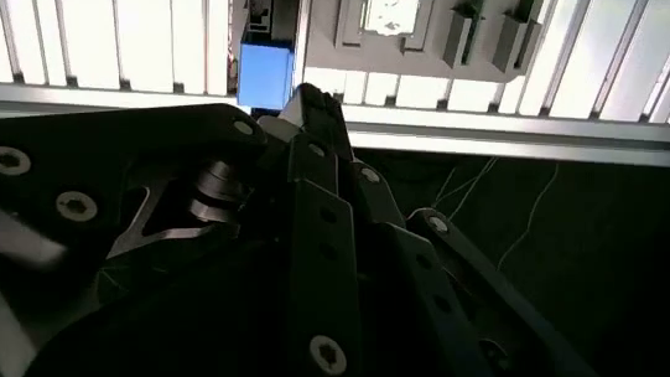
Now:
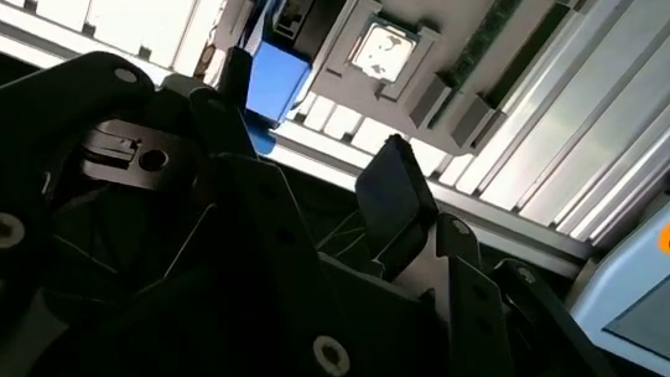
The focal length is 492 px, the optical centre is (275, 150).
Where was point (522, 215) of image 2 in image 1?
[603, 118]
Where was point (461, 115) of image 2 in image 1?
[496, 40]
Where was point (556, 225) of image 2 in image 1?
[647, 116]
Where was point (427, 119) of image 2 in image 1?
[459, 56]
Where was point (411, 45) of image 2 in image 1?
out of view
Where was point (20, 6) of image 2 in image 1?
[64, 85]
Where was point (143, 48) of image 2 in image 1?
[175, 84]
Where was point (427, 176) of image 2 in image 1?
[484, 112]
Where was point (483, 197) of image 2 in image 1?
[553, 114]
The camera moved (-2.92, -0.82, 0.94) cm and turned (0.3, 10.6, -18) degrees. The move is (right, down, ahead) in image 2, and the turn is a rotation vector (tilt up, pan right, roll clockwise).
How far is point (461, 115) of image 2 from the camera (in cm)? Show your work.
Same point in image 1: (496, 40)
Lens distortion: small
With the camera's turn undone = (496, 40) rotated by (-0.3, -10.6, 18) degrees = (416, 105)
Parallax in x = 416 - 461 = -45 px
Pixels from centre = 416 - 275 = 141 px
Depth = (focal length * move right - pixels from centre * move ahead) / parallax = (492 * (-2.92) - 141 * 0.94) / (-45) = (-1436.64 - 132.54) / (-45) = -1569.18 / (-45) = 34.9 cm
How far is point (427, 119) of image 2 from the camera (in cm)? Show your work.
Same point in image 1: (459, 56)
Lens distortion: small
With the camera's turn undone = (459, 56) rotated by (-0.3, -10.6, 18) degrees = (380, 108)
Parallax in x = 380 - 427 = -47 px
Pixels from centre = 380 - 275 = 105 px
Depth = (focal length * move right - pixels from centre * move ahead) / parallax = (492 * (-2.92) - 105 * 0.94) / (-47) = (-1436.64 - 98.7) / (-47) = -1535.34 / (-47) = 32.7 cm
